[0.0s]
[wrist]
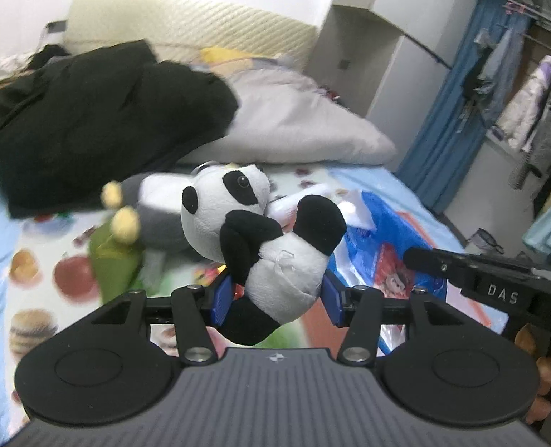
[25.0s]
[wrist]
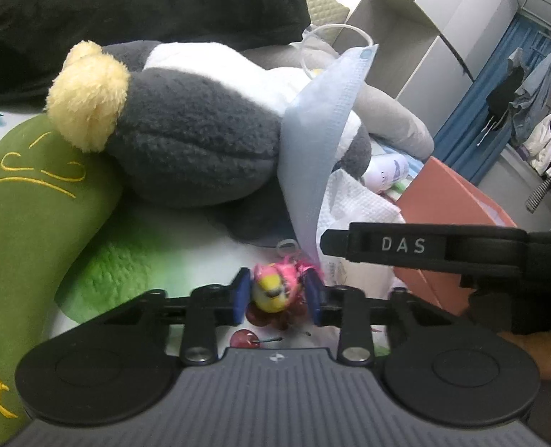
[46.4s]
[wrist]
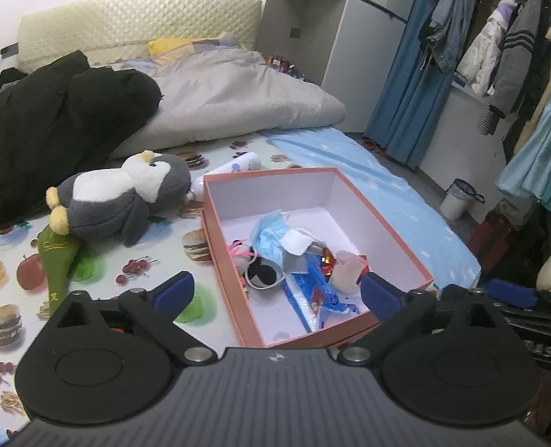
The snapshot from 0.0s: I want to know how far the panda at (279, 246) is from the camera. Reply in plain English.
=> Estimated at 5.5 inches.
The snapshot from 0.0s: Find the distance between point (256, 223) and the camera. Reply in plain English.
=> It's 5.5 inches away.
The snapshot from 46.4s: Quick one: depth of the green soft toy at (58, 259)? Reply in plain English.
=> 14.0 inches from the camera.
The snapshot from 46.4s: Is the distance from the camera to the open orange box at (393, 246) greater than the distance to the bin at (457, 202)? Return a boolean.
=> false
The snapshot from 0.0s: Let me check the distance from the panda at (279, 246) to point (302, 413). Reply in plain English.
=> roughly 4.0 inches
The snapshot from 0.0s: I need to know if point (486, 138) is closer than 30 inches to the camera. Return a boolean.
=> false
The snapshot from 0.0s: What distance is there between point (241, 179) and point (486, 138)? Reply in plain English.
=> About 98.8 inches, straight-line.
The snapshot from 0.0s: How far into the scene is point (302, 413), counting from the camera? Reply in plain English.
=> 1.7 inches or so.
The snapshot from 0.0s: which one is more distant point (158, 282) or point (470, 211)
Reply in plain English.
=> Probably point (470, 211).
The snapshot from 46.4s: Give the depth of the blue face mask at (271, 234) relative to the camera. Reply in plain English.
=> Estimated at 19.2 inches.
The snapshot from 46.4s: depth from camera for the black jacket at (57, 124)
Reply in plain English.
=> Approximately 17.5 inches.
